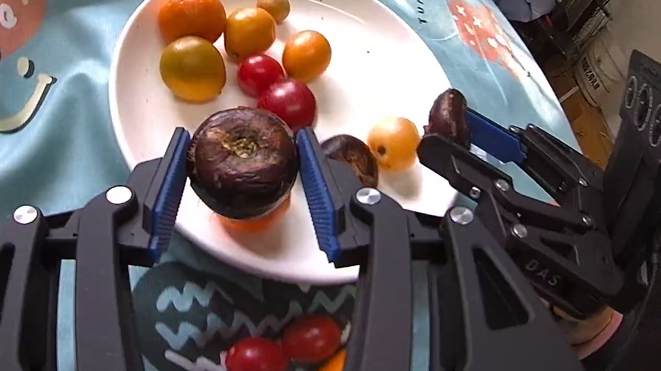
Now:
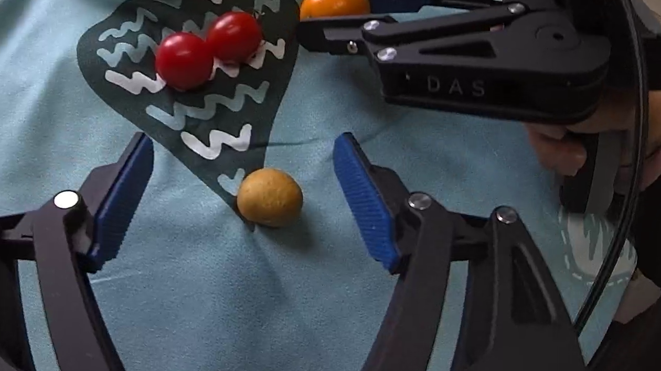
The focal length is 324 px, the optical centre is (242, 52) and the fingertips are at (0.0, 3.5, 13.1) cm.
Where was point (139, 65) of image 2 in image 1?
[204, 348]
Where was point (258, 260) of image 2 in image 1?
out of view
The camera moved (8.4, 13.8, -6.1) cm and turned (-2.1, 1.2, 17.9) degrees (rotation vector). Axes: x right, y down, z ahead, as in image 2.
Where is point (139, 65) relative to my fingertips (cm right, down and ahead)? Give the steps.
Same point in image 1: (204, 348)
Lens distortion: too large to triangulate
Depth by eye ≈ 17.7 cm
Right of the camera ≈ -5.9 cm
Down from the camera ≈ 0.7 cm
From the fingertips = (right, down, depth) − fingertips = (-5.9, 0.7, 17.7) − (0.0, 3.5, 13.1) = (-5.9, -2.8, 4.6) cm
Would the fingertips close on that exact spot? no
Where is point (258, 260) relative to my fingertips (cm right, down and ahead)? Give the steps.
Same point in image 1: out of view, so can't triangulate
Depth by eye ≈ 11.6 cm
Right of the camera ≈ 0.7 cm
Down from the camera ≈ 8.8 cm
From the fingertips = (right, down, depth) − fingertips = (0.7, 8.8, 11.6) − (0.0, 3.5, 13.1) = (0.7, 5.3, -1.5) cm
Would the fingertips close on that exact spot? no
